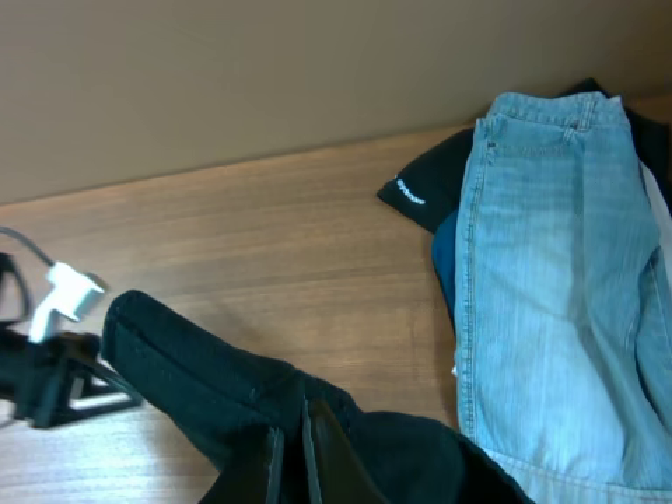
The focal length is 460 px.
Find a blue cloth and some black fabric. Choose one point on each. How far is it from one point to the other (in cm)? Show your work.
Blue cloth: pixel (574, 410), depth ~ 41.6 cm
Black fabric: pixel (422, 193), depth ~ 63.1 cm
Gap in the image plane ~ 24.2 cm
Depth gap = 63.1 - 41.6 = 21.5 cm
Distance = sqrt(gap in the image plane**2 + depth gap**2) = sqrt(24.2**2 + 21.5**2) = 32.4 cm
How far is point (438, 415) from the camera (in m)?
0.496
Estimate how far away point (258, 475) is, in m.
0.061
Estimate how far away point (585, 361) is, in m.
0.435
